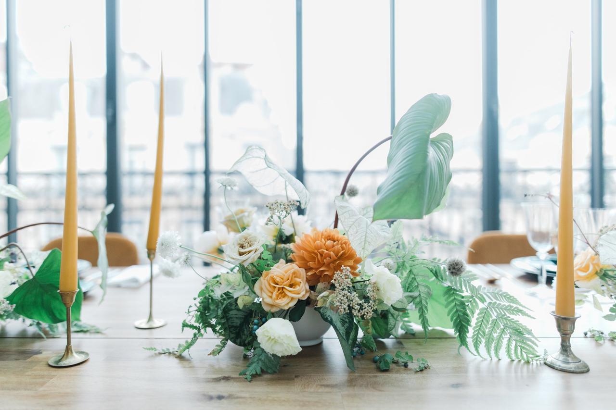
What would a ruler say the yellow taper candle near (567, 212) is, lengthwise?
31.6 cm.
Based on this photo, what's the distance between the floral centerpiece near (345, 267) and the white napkin near (132, 276)?
69.8 cm.
In terms of distance to the camera, which is greater: the yellow taper candle near (567, 212) or the wine glass near (540, 240)?
The wine glass.
